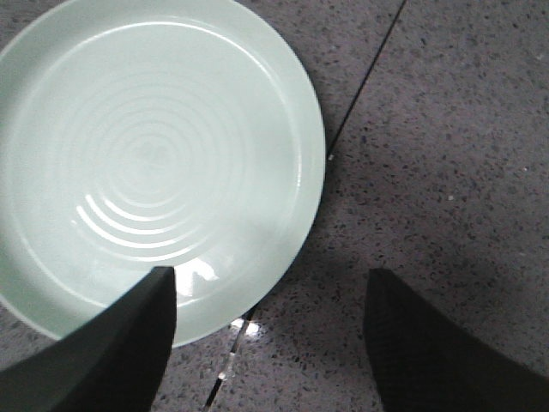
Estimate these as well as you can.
Operator: In the wrist camera, up or down from the end effector centerline, how far is the plate, in meters?
Robot: 0.019 metres up
Operator: Would you say the plate is left or right of the gripper?
A: right
B: left
Robot: B: left
Operator: What distance along the pointing axis separates the jaws from the plate?
A: 0.077 metres
B: 0.126 metres
C: 0.047 metres
Robot: B: 0.126 metres
